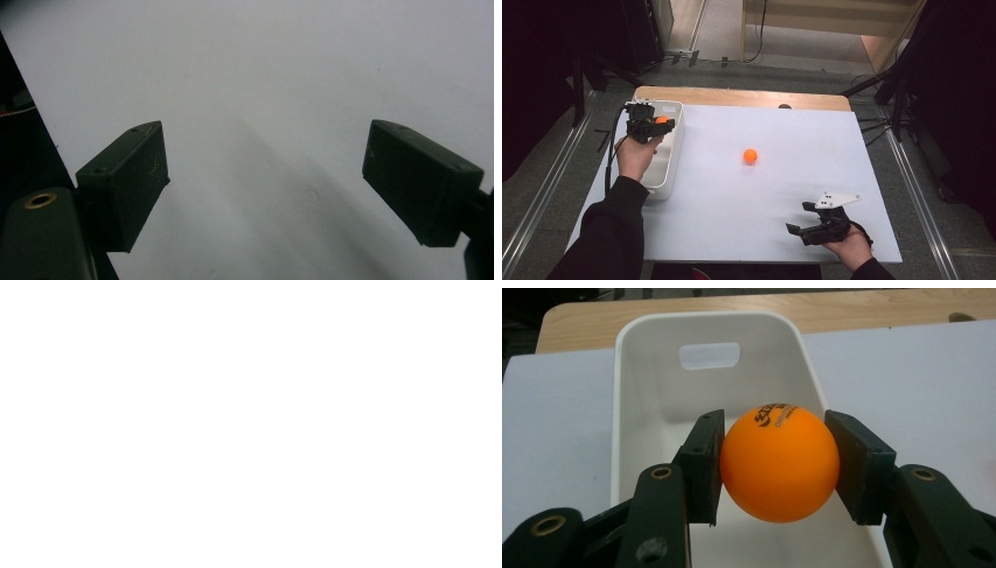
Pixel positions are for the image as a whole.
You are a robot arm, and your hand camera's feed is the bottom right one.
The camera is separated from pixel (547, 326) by 28.7 cm.
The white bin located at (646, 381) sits 16.5 cm from the camera.
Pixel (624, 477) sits 10.7 cm from the camera.
